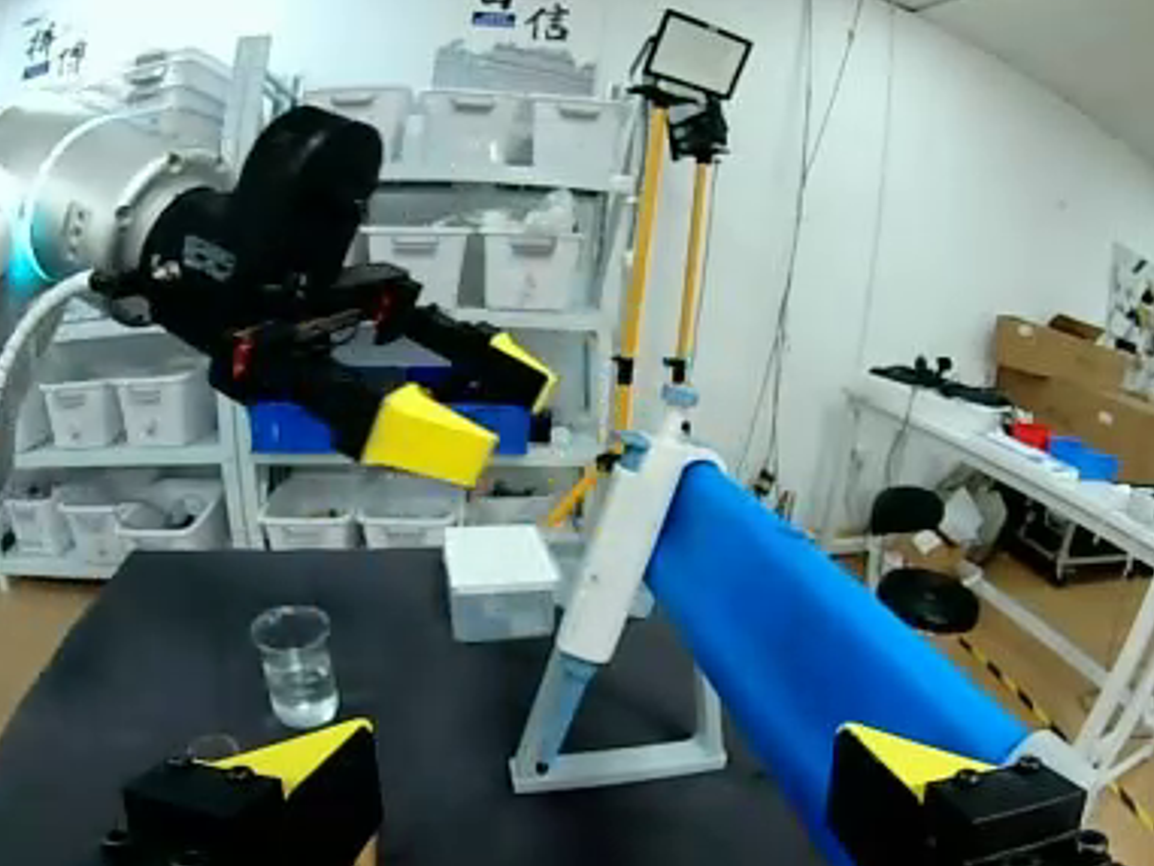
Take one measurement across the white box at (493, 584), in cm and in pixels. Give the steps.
True size ≈ 10.0 cm
Opposite edges: (449, 584), (555, 584)
Apparent size = 555 − 449 = 106 px
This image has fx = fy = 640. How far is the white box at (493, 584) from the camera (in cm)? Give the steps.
Distance = focal length × true size ÷ apparent size = 640 × 10.0 ÷ 106 = 60.4 cm
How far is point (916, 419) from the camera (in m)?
2.017
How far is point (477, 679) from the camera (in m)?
0.550
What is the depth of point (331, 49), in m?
1.720
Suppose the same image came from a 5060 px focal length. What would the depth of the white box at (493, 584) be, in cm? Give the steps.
Distance = focal length × true size ÷ apparent size = 5060 × 10.0 ÷ 106 = 477.4 cm
